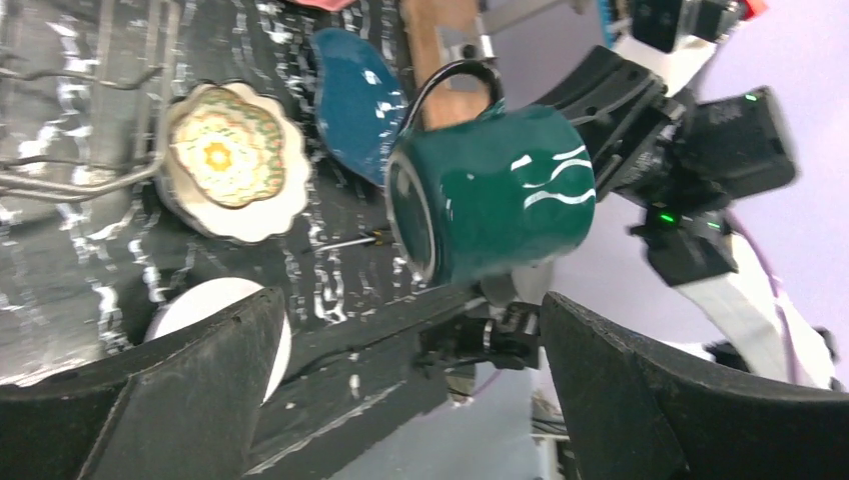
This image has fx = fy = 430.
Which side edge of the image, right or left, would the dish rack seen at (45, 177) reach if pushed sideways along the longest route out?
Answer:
right
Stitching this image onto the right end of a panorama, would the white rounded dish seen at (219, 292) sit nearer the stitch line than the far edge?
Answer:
yes
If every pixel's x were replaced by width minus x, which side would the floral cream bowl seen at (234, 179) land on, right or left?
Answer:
right
